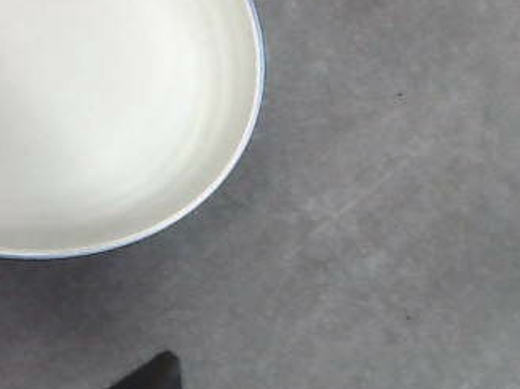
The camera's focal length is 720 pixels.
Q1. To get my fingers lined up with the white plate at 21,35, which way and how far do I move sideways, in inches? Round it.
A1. left 6 in

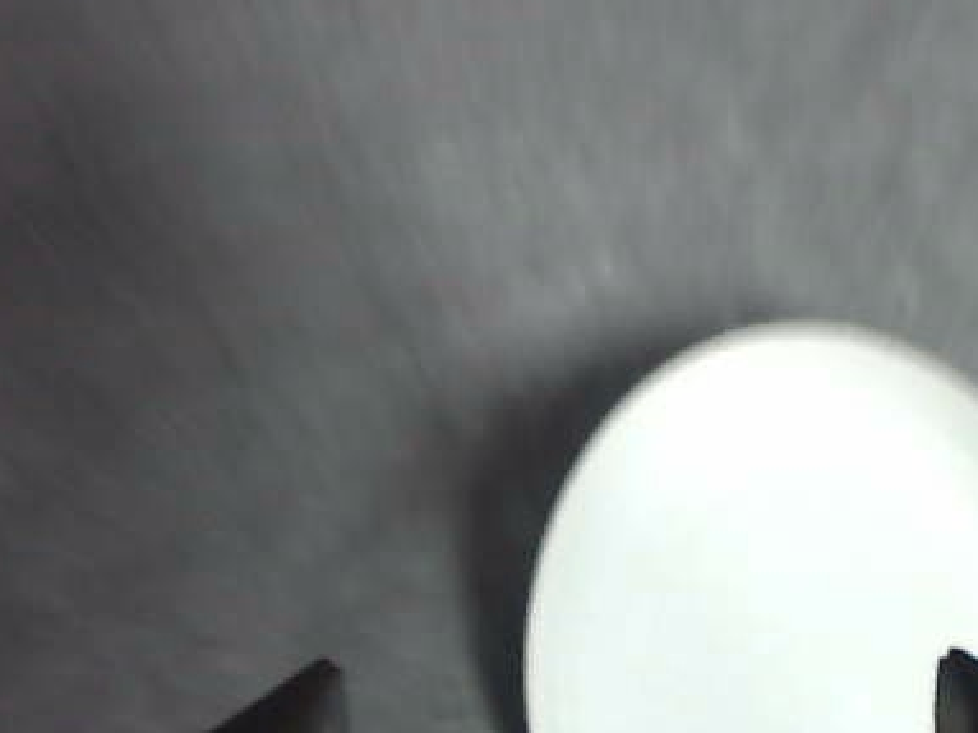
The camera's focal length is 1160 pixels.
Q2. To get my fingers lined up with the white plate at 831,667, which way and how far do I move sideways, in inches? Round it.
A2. right 2 in

